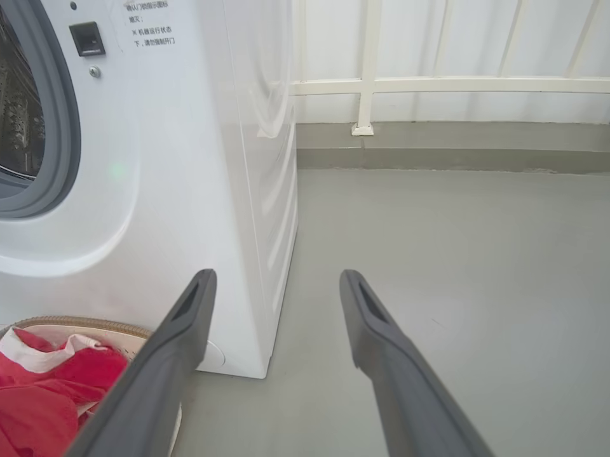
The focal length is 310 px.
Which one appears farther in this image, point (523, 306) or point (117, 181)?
point (523, 306)

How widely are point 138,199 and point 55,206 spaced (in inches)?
5.24

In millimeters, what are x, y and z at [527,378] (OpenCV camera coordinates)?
(340, 231, 493)

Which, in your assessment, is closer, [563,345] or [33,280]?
[33,280]

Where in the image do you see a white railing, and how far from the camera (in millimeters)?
[433,85], 1078 millimeters

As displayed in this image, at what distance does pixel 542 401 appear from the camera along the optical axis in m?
0.463

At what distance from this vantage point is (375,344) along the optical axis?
8.0 cm

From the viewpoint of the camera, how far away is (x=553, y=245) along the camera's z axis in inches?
29.95

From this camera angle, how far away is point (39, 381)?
34.4 cm

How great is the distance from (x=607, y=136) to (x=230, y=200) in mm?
1369

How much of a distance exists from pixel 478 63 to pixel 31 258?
4.325 ft

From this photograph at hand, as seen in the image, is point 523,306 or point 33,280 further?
point 523,306

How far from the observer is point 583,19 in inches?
39.36

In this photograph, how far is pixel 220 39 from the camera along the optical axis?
0.233 meters

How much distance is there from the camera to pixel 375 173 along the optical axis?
3.506ft

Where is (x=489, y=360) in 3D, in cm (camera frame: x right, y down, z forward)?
(29.6, 21.3, 51.9)

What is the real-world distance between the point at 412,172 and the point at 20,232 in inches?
40.09

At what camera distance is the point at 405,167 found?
42.46 inches

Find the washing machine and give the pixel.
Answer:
[167,158]
